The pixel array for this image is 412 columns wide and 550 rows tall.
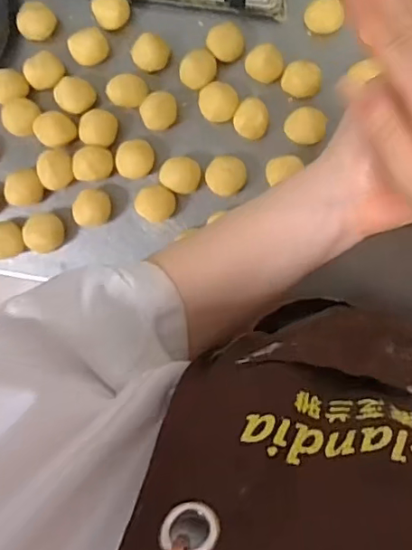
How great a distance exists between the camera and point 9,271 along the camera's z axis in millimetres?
641

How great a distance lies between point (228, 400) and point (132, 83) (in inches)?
16.75

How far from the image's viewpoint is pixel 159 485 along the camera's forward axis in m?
0.234

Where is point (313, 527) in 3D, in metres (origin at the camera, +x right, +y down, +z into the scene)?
(0.042, 0.092, 0.216)

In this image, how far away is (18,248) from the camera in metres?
0.608

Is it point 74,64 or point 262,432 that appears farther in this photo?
point 74,64

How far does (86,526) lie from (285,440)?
0.085 metres

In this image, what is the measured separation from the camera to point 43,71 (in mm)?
593

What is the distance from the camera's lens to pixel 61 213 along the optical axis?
61.1 cm

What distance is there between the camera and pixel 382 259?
61.3 cm

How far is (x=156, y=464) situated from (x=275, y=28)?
49.3 centimetres

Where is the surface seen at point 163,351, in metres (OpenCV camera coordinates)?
(-0.023, 0.041, 0.330)

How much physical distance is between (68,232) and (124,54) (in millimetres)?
216

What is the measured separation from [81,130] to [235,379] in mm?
407

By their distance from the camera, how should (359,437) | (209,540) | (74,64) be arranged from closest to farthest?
1. (209,540)
2. (359,437)
3. (74,64)

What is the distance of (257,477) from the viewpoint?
235 millimetres

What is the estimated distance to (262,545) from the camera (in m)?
0.215

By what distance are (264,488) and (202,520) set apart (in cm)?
2.7

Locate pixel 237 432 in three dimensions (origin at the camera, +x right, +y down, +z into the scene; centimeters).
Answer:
(1.6, 6.7, 25.2)

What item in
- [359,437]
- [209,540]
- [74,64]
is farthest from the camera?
[74,64]

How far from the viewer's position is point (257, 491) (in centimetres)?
23.0
